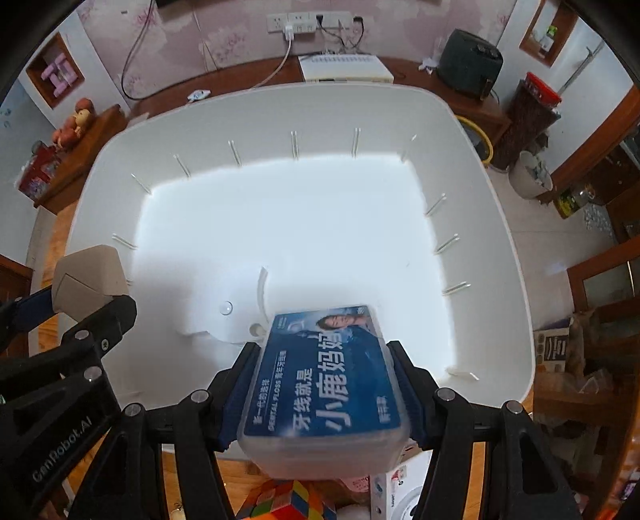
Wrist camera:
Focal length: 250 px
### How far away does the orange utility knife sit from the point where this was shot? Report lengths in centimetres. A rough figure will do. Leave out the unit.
Not visible.

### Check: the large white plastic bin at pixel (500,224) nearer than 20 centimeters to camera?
Yes.

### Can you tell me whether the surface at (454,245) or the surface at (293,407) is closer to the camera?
surface at (293,407)

